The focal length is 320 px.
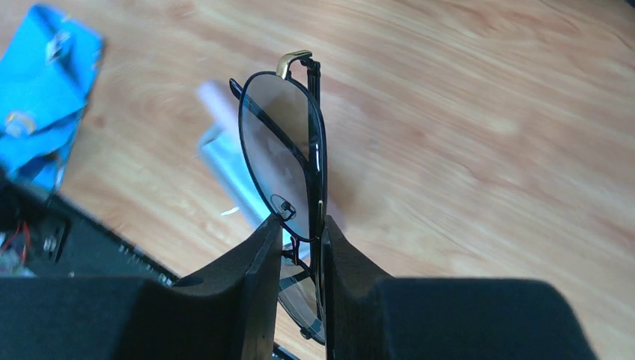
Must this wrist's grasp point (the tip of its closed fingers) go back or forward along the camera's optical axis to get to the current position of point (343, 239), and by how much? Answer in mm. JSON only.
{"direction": "back", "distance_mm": 42}

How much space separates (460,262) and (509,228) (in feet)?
0.164

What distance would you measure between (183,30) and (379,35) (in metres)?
0.209

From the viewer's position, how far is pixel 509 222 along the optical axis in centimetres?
26.7

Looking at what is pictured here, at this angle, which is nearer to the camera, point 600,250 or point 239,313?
point 239,313

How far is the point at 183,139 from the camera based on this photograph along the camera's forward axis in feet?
1.169

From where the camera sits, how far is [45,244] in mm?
426

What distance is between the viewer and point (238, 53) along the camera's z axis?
326 mm

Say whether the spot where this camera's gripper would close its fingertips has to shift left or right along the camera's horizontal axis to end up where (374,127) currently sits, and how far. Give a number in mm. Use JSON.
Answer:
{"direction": "right", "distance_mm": 60}

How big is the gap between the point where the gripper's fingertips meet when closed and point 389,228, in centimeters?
16.8

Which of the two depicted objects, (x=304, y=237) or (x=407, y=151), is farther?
(x=407, y=151)

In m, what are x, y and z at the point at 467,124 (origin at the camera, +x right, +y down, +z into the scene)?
(0.129, -0.045, 0.269)

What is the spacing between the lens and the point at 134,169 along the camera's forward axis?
38.1 centimetres

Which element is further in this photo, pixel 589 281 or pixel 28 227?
pixel 28 227

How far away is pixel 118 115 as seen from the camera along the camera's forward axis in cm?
38.1

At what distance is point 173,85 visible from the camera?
35.3 cm

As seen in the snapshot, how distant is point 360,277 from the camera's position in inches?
2.98

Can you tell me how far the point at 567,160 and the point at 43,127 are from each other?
1.768 feet

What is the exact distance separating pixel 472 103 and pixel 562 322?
0.270 meters

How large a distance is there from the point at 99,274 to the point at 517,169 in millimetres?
487

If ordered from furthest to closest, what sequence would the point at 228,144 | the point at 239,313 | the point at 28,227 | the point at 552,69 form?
the point at 28,227 > the point at 228,144 > the point at 552,69 > the point at 239,313

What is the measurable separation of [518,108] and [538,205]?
0.080 meters

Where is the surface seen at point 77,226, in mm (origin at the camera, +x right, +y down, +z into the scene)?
(-309, 62, 415)

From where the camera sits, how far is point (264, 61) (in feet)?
1.045

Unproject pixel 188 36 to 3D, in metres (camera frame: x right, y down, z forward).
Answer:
(-0.135, -0.151, 0.342)

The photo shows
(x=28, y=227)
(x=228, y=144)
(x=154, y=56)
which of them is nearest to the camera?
(x=228, y=144)

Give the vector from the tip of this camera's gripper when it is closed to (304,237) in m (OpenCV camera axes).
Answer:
(0.001, 0.008, 0.000)
